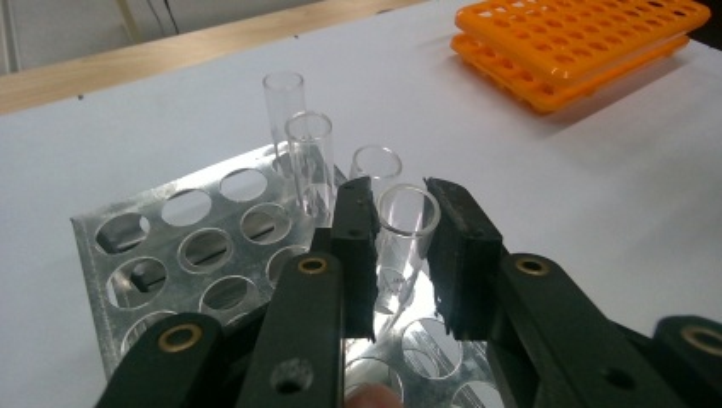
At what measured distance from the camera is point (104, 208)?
14.2 cm

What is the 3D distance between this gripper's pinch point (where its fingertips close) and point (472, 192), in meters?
0.161

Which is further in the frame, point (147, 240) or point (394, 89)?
point (394, 89)

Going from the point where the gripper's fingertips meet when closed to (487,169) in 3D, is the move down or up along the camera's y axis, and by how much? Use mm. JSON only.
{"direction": "up", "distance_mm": 28}

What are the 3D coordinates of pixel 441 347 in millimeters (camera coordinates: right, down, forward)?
(23, 41, 106)

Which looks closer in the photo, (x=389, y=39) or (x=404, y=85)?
(x=404, y=85)

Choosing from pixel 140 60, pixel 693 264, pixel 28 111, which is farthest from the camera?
pixel 140 60

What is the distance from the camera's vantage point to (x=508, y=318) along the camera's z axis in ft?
0.232

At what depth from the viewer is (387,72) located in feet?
1.140

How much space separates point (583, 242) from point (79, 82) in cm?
44.3

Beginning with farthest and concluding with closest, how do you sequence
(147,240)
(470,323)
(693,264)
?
(693,264), (147,240), (470,323)

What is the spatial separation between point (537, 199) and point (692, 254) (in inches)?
3.89

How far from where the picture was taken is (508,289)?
0.069 m

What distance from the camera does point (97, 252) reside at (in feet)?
0.428

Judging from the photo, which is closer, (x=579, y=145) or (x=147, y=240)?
(x=147, y=240)

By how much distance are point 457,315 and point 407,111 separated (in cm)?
25.1

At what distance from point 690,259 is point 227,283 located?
277 mm

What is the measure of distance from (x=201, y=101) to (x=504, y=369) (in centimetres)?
30.6

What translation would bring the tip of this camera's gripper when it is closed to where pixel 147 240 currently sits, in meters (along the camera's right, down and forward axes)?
(-0.087, 0.011, 0.021)

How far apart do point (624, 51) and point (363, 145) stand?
23.0 centimetres

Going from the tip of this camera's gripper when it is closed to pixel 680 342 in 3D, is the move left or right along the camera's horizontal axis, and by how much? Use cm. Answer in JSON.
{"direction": "right", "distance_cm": 3.9}

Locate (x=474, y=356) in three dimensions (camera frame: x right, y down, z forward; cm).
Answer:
(3.2, 4.3, 10.3)

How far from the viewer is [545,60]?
0.284 m

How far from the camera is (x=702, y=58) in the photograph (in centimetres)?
39.6

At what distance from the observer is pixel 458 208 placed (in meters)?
0.089

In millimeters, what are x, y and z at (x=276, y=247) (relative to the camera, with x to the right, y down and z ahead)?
(-31, 16, 135)

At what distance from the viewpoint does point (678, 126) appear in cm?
31.9
